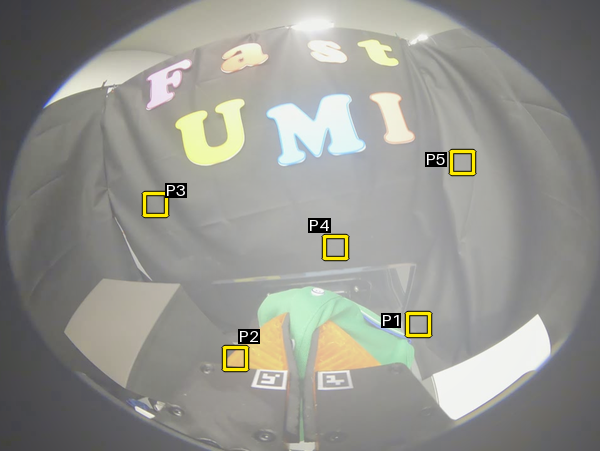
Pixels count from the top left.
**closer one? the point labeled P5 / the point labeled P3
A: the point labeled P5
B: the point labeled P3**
A

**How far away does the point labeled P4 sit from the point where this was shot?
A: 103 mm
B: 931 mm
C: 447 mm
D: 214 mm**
B

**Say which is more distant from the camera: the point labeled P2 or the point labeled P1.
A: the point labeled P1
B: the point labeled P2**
A

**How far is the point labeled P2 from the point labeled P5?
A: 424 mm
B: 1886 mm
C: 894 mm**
C

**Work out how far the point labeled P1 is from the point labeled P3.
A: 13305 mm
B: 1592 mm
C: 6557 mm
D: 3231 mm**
B

